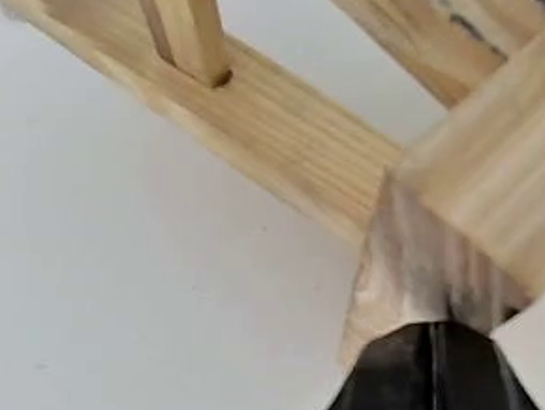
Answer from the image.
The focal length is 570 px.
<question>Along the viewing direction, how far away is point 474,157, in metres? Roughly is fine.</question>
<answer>Looks like 0.07m.</answer>
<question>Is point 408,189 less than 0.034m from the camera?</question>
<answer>nope</answer>
